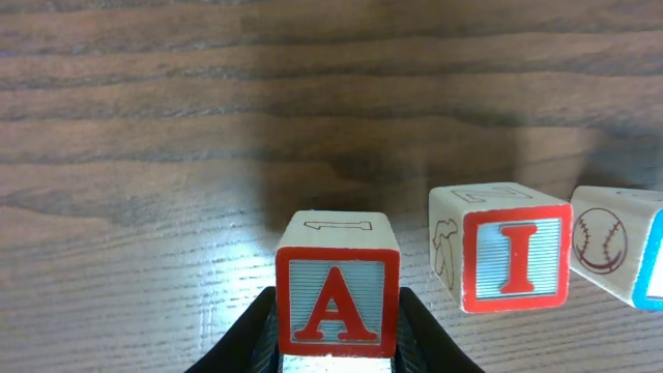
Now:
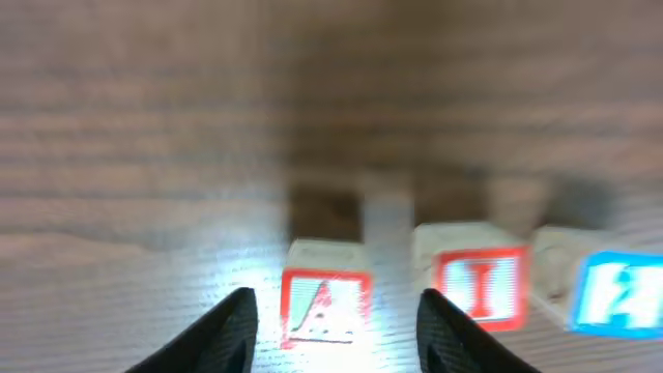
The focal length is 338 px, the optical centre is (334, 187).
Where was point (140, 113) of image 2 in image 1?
[94, 57]
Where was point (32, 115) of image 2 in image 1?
out of view
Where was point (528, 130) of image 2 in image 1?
[567, 68]
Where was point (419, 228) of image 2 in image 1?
[435, 190]
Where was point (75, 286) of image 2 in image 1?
[32, 268]
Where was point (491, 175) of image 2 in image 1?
[522, 124]
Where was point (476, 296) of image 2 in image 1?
[510, 267]
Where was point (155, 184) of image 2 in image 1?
[119, 145]
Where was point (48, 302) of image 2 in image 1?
[1, 287]
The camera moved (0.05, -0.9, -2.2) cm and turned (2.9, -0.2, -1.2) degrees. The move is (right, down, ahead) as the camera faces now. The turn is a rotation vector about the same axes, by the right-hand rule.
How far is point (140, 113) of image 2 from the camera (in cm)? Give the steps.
Same point in image 1: (94, 57)
Lens distortion: small
With the camera's turn undone = (94, 57) rotated by (-2.9, 0.2, 1.2) degrees = (103, 72)
Disparity in y = 72 − 113 = -41 px
Pixels from centre = 72 − 187 = -115 px
Depth = (focal length × move down − pixels from centre × move ahead) / disparity = (338 × (-0.9) − (-115) × (-2.2)) / (-41) = (-304.2 − 253) / (-41) = -557.2 / (-41) = 13.6 cm
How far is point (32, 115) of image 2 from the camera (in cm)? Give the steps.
Same point in image 1: out of view, so can't triangulate
Depth by eye ≈ 13.1 cm
